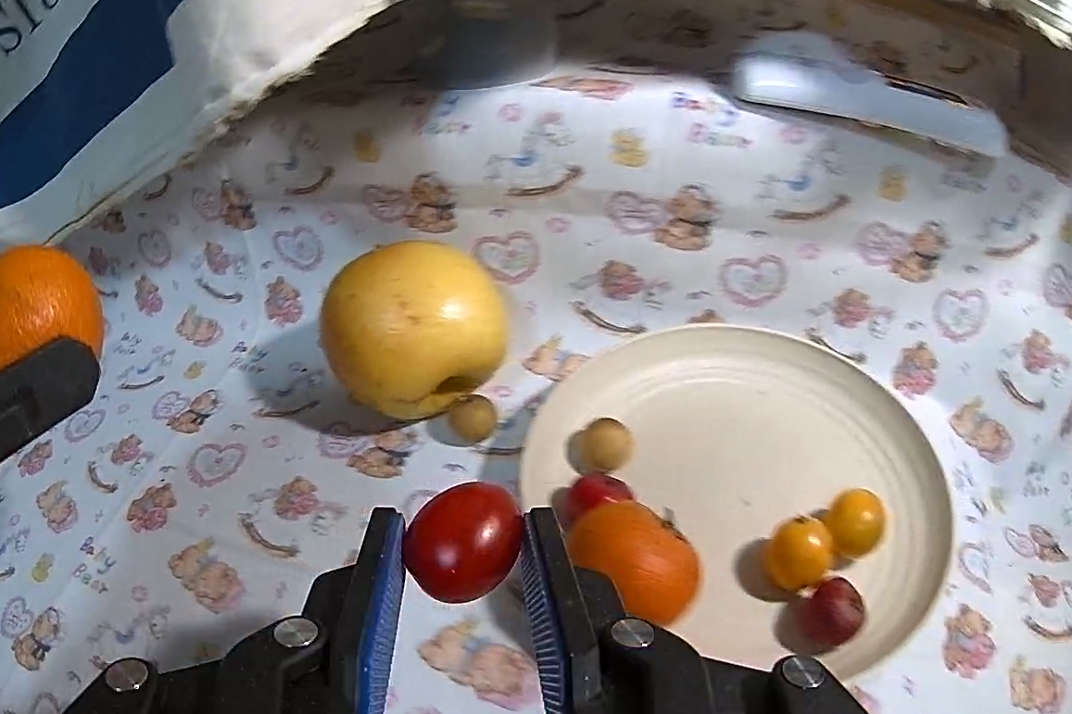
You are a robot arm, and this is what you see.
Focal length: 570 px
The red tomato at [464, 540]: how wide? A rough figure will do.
Approximately 27 mm
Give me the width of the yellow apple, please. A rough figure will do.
Approximately 83 mm
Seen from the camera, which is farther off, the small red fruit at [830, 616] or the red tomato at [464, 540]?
The small red fruit
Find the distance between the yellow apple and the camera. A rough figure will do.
Approximately 239 mm
